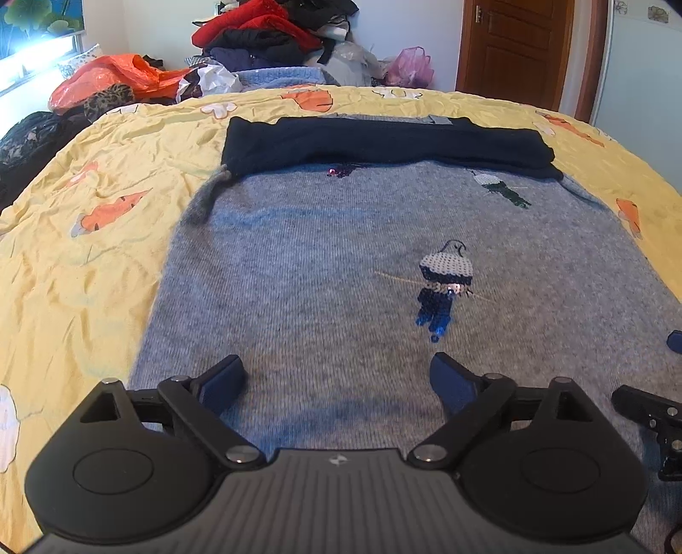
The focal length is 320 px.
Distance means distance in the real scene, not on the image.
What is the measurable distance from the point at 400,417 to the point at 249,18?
71.97 inches

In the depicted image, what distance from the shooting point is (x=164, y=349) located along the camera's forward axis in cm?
15.0

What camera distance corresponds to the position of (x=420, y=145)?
0.316 meters

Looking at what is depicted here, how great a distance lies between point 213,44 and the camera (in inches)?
50.82

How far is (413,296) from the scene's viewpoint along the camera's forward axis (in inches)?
7.02

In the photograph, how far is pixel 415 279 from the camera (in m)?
0.188

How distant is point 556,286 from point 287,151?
0.264 metres

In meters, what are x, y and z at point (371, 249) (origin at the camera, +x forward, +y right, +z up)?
(0.206, 0.022, 0.022)

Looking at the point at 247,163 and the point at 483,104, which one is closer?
the point at 247,163

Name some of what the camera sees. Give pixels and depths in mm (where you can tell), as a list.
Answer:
- dark navy band [383,144]
- grey sweater [323,272]: 191 mm
- yellow bedspread [85,238]: 224 mm

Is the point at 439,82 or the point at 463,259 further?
the point at 439,82

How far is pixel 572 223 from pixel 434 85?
234.0cm

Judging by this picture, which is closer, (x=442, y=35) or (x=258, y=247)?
(x=258, y=247)

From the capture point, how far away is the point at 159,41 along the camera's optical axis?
1771mm

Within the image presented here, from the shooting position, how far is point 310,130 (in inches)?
12.90

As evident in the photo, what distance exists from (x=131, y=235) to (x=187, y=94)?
70.5 cm

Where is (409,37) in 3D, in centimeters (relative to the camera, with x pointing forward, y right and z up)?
(176.4, 51.8, 177.5)

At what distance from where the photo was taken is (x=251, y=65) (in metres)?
1.292
